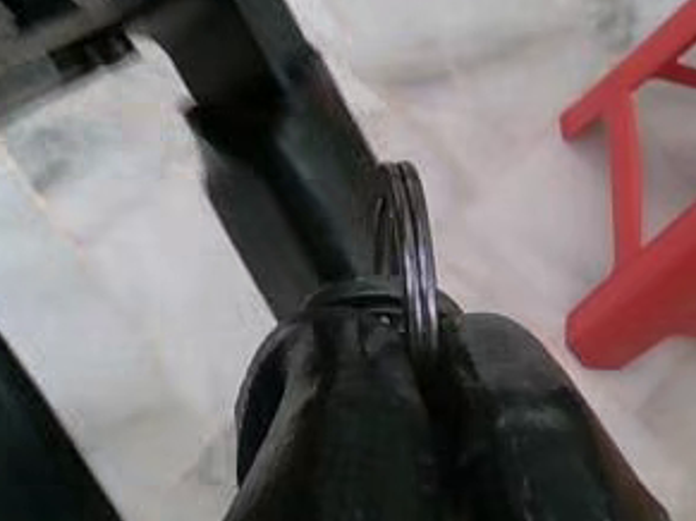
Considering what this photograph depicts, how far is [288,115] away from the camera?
0.14 m

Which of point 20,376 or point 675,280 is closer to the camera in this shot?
point 20,376

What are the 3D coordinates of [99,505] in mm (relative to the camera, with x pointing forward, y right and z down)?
(122, -31, 31)

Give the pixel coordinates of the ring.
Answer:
[405, 249]

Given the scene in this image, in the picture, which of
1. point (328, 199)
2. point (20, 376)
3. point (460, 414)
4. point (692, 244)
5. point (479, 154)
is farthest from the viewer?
point (479, 154)

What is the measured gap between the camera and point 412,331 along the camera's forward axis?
0.09m

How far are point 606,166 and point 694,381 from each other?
0.27 metres

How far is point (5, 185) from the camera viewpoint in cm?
92.6

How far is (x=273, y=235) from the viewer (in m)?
0.15

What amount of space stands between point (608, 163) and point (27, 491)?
41.57 inches

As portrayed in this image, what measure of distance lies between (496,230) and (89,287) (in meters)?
0.42

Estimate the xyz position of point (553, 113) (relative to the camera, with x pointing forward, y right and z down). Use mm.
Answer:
(1121, 243, -173)

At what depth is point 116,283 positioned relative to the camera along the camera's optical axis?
0.91 m

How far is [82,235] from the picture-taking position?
0.92 m

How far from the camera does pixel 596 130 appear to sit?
3.650 feet

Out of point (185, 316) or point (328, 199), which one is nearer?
point (328, 199)

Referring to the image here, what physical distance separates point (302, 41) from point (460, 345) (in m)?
0.07

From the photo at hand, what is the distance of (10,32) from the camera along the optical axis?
0.382 feet
